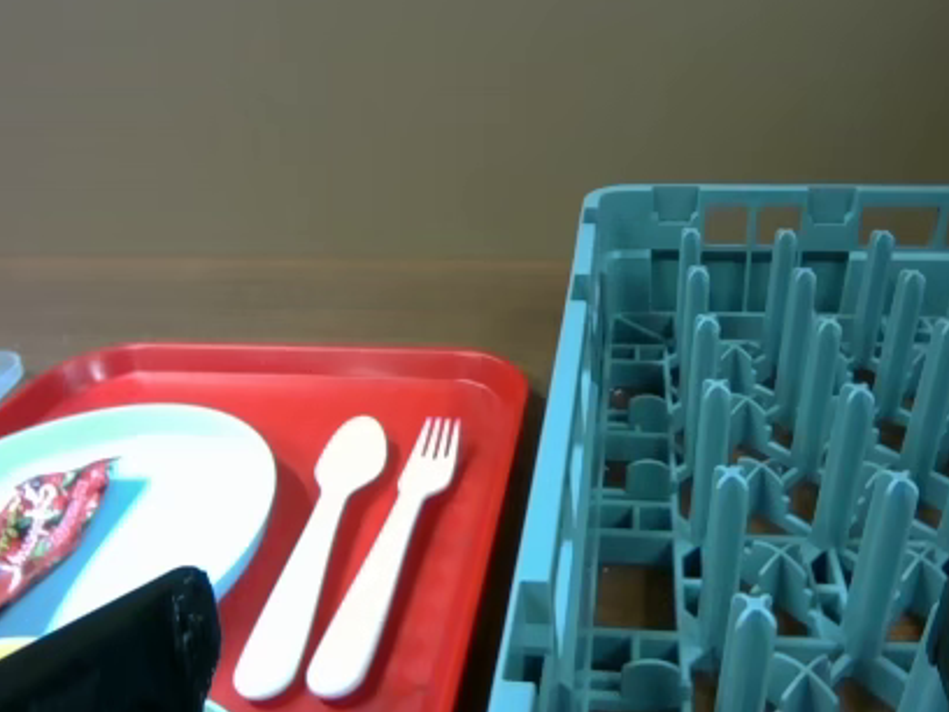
Does the white fork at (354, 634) appear on the left or right relative to the tool tip?
That's left.
Let me know the depth of the white fork. (Unit: centimetres) Round it.
Roughly 29 cm.
Is the red snack wrapper still farther away than 9 cm along the line the tool tip is pointing? (yes/no)
yes
What's the sideways correction so the jaws line up with the red snack wrapper? (Unit: centimetres) Round it.
Best guess: 25 cm left.
